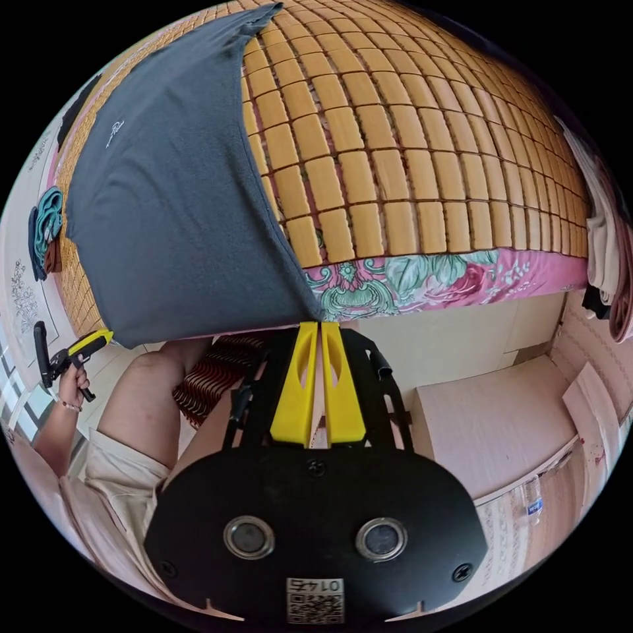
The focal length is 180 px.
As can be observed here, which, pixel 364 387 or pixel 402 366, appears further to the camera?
pixel 402 366

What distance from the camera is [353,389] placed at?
74mm

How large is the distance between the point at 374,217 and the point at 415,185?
3.9 centimetres

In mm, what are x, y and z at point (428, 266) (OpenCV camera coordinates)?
(85, -43, 123)

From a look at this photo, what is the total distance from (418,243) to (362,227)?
4.3cm

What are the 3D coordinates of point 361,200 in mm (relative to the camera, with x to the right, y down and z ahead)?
(29, -82, 107)

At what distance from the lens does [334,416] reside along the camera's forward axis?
6.4 cm

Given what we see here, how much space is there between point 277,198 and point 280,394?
126 millimetres

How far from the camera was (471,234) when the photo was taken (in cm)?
10.2

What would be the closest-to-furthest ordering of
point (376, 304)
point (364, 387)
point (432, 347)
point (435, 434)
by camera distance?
point (364, 387) < point (376, 304) < point (435, 434) < point (432, 347)

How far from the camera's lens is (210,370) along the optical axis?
0.35 m

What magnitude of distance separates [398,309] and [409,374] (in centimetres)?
73.1

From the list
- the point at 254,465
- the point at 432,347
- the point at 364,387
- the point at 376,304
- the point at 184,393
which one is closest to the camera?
the point at 254,465

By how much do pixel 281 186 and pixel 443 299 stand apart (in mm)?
167

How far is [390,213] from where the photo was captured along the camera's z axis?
0.11m

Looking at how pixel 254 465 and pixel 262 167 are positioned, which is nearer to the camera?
pixel 254 465

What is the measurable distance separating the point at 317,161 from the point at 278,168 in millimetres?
28

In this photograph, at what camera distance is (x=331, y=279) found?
0.14m

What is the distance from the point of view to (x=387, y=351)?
0.72m

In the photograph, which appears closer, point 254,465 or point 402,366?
point 254,465

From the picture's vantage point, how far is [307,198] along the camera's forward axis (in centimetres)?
11.1

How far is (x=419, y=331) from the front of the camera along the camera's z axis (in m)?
0.65

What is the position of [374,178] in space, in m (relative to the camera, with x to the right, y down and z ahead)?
(0.038, -0.098, 0.099)
